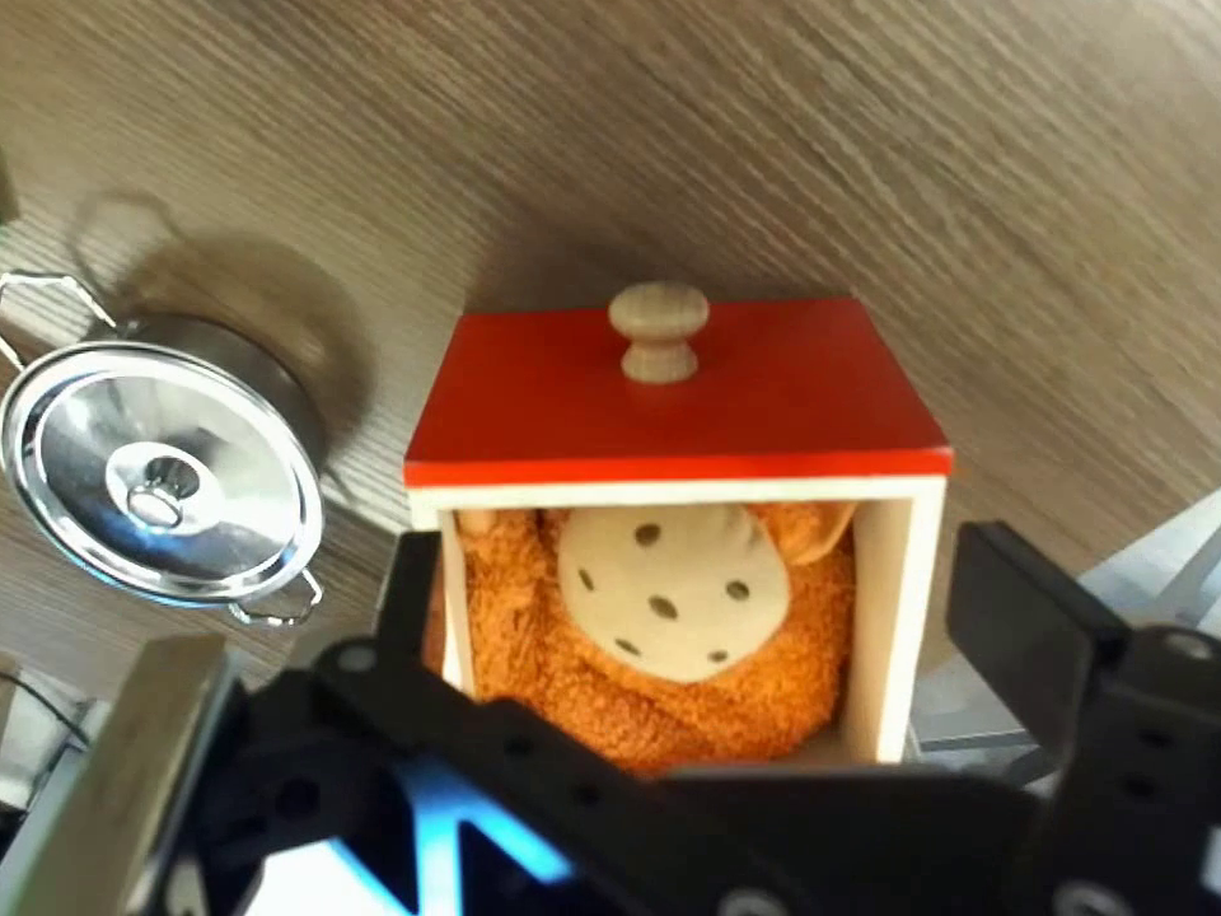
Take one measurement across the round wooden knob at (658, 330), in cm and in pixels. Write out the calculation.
Physical size: about 2.4 cm
Opposite edges: (658, 283), (658, 383)
Size in pixels = 383 - 283 = 100 px
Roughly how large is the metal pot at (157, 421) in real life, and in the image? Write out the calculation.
Physical size: about 9.6 cm
Opposite edges: (2, 402), (321, 506)
Size in pixels = sqrt((321 - 2)^2 + (506 - 402)^2) = 336 px
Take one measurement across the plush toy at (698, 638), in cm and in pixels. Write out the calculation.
Physical size: about 10.2 cm
Opposite edges: (471, 644), (850, 635)
Size in pixels = sqrt((850 - 471)^2 + (644 - 635)^2) = 379 px
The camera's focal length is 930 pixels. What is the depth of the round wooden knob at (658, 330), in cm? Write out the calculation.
Distance from the camera = focal length * physical size / size in pixels = 930 * 2.4 / 100 = 22.3 cm
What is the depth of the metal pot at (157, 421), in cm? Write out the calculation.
Distance from the camera = focal length * physical size / size in pixels = 930 * 9.6 / 336 = 26.6 cm
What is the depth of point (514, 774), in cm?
8.6
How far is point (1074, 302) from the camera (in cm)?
25.7
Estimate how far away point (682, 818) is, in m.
0.077
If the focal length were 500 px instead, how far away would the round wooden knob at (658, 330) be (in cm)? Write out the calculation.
Distance from the camera = focal length * physical size / size in pixels = 500 * 2.4 / 100 = 12.0 cm
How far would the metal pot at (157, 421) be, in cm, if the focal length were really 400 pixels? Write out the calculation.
Distance from the camera = focal length * physical size / size in pixels = 400 * 9.6 / 336 = 11.4 cm
